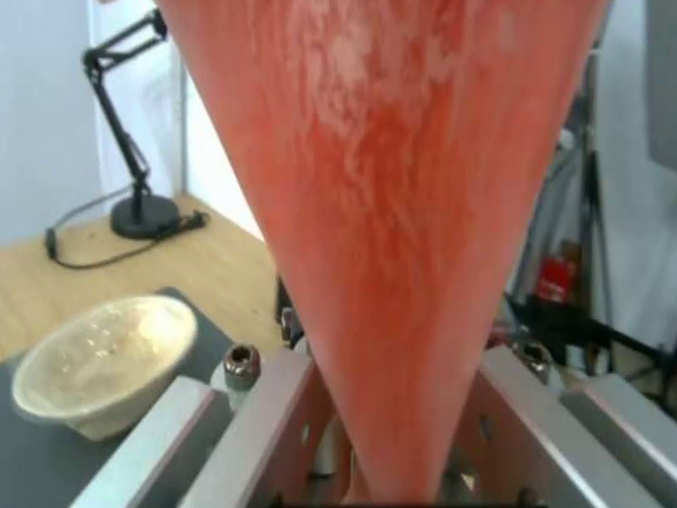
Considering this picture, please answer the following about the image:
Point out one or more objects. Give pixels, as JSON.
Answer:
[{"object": "red cup", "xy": [386, 189]}]

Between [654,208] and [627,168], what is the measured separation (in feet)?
0.664

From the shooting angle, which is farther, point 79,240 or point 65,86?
point 65,86

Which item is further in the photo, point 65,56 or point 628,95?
point 628,95

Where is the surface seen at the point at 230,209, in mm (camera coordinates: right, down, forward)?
(-250, -79, 928)

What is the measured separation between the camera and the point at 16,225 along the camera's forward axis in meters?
1.102

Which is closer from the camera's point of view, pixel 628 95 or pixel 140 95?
pixel 140 95

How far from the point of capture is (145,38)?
2.519 feet

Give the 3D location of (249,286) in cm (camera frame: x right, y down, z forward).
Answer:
(-16.7, 4.4, 75.4)

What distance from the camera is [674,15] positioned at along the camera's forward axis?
4.130 feet

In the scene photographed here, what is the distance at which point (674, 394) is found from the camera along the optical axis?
6.035 feet

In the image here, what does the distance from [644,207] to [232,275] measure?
2.323m

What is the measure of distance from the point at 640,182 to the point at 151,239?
7.926 feet

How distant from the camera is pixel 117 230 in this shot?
78.9cm

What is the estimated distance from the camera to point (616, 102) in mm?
2155

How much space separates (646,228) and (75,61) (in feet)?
8.663

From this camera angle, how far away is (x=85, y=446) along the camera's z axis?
1.527ft

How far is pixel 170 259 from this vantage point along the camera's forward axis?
76.9cm
